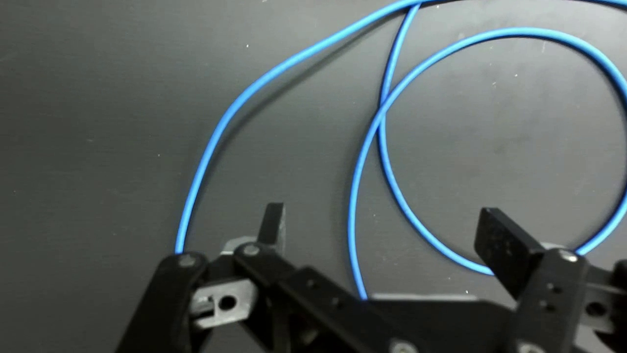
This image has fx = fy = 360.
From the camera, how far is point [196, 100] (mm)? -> 279 millimeters
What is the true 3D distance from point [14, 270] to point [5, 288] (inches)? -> 0.7 inches
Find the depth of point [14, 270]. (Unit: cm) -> 29.2 centimeters
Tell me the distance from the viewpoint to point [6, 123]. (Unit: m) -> 0.278 meters
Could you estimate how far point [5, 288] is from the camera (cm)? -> 29.4 centimeters
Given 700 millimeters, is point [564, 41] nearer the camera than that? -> yes
